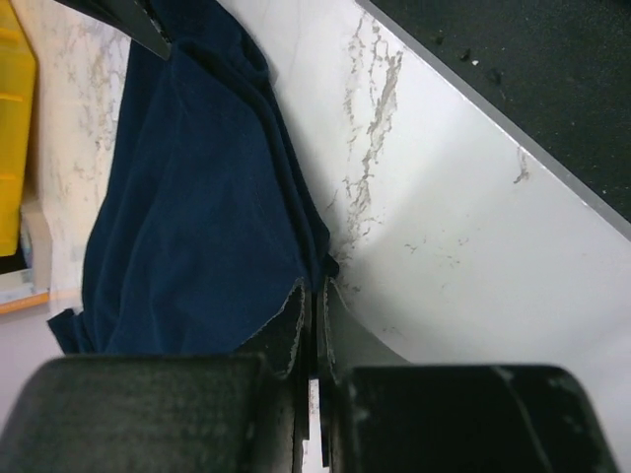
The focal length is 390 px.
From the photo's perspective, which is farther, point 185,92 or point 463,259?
point 185,92

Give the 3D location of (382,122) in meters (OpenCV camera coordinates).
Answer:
(0.021, -0.039, 0.132)

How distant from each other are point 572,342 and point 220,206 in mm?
158

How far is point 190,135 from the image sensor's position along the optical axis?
0.207 meters

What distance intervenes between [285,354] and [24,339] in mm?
755

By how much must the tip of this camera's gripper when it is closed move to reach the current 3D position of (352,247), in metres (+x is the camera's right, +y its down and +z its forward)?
(0.014, -0.015, 0.001)

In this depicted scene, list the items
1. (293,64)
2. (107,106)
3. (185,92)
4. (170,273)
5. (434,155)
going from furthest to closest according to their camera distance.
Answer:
(107,106)
(170,273)
(185,92)
(293,64)
(434,155)

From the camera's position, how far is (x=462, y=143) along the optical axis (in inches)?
4.44

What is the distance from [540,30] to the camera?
10.5 cm

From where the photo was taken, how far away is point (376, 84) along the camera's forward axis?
0.430ft

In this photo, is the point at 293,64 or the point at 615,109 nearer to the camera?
the point at 615,109

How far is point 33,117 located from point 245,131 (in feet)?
1.706

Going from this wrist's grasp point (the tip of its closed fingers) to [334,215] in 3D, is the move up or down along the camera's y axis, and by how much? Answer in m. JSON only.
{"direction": "up", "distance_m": 0.028}

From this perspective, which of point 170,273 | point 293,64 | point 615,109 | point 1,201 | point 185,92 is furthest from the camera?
point 1,201

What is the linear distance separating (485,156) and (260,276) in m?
0.113

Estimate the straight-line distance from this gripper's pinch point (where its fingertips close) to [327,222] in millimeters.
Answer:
27

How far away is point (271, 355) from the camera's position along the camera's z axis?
3.07 inches

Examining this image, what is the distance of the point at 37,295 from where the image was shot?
64.4cm

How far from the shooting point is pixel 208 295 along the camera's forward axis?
216mm

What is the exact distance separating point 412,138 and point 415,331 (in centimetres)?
6.6

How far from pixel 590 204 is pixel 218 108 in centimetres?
15.7

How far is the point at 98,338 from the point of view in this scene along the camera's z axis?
1.212 ft

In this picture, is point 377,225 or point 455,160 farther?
point 377,225

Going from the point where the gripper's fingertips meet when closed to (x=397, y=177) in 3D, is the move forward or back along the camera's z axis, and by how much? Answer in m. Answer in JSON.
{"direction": "back", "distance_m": 0.019}

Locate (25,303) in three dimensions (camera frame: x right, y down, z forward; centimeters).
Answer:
(-49.5, 10.9, 63.9)

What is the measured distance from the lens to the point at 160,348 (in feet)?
0.865

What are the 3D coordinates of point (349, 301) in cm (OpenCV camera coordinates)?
(1.1, 2.5, 15.5)
